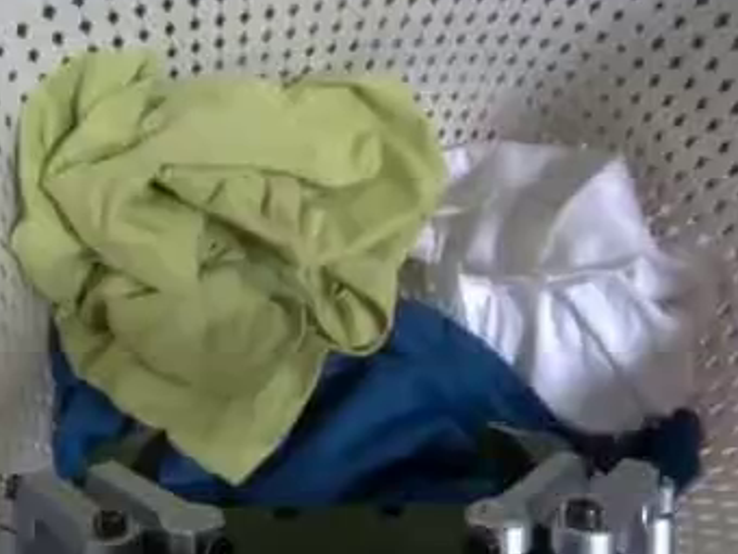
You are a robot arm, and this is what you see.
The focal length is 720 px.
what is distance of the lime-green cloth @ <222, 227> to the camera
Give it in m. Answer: 0.317 metres
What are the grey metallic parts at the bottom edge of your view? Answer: Parts of your gripper
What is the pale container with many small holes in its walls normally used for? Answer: Holding laundry
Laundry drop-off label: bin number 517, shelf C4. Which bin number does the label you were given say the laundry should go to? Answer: The laundry should go to bin number 517.
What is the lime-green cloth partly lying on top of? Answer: The lime-green cloth is partly lying on top of a blue cloth.
